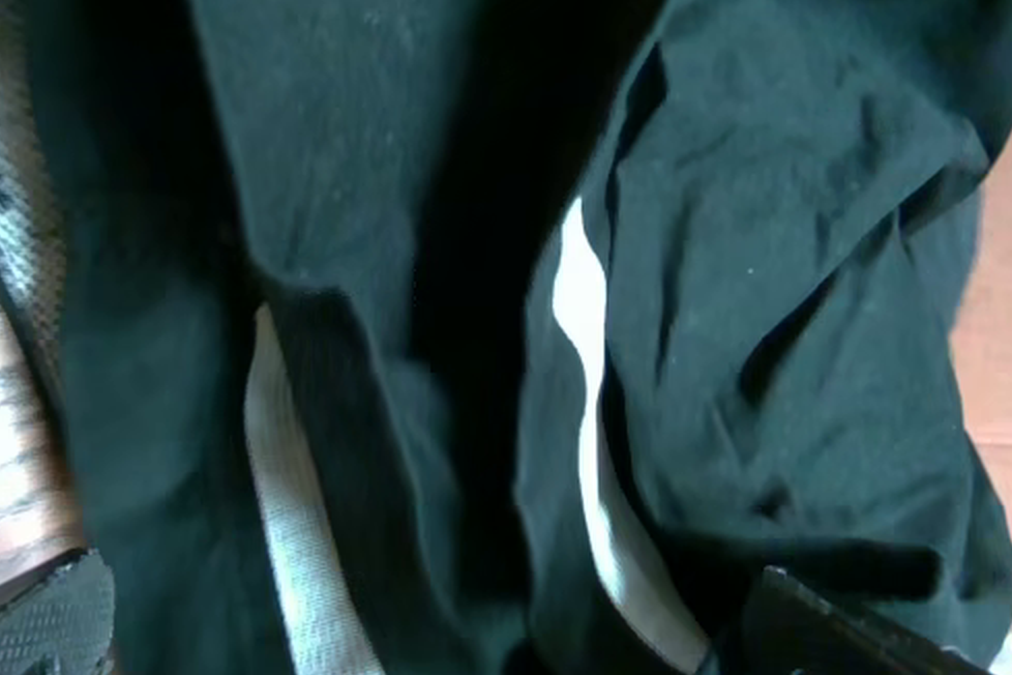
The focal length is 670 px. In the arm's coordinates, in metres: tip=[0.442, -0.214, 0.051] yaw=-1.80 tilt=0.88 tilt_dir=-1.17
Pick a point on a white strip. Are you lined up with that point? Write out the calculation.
White strip: at (328, 655)
Spot straight below the gripper: (321, 549)
Error right in the image ≈ 0.000 m
Error up in the image ≈ -0.017 m
Image right, in the arm's axes = (cos(yaw), sin(yaw)) = (cos(-1.80), sin(-1.80)) = (-0.227, -0.974)
Image up, in the arm's axes = (-sin(yaw), cos(yaw)) = (0.974, -0.227)
Move = error right · image right + error up · image up = 0.000 · (-0.227, -0.974) + (-0.017) · (0.974, -0.227) = (-0.017, 0.004) m
New position = tip + move = (0.442, -0.214) + (-0.017, 0.004) = (0.425, -0.210) m
Length of the move = √((-0.017)² + 0.004²) = 0.017 m
Lined up (within 0.02 m)? 0.017 < 0.02, so yes
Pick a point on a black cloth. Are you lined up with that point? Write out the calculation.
Black cloth: at (754, 160)
Spot straight below the gripper: (321, 549)
Error right in the image ≈ 0.089 m
Error up in the image ≈ 0.078 m
Image right, in the arm's axes = (cos(yaw), sin(yaw)) = (cos(-1.80), sin(-1.80)) = (-0.227, -0.974)
Image up, in the arm's axes = (-sin(yaw), cos(yaw)) = (0.974, -0.227)
Move = error right · image right + error up · image up = 0.089 · (-0.227, -0.974) + 0.078 · (0.974, -0.227) = (0.056, -0.104) m
New position = tip + move = (0.442, -0.214) + (0.056, -0.104) = (0.498, -0.318) m
Length of the move = √(0.056² + (-0.104)²) = 0.118 m
Lined up (within 0.02 m)? 0.118 ≥ 0.02, so no
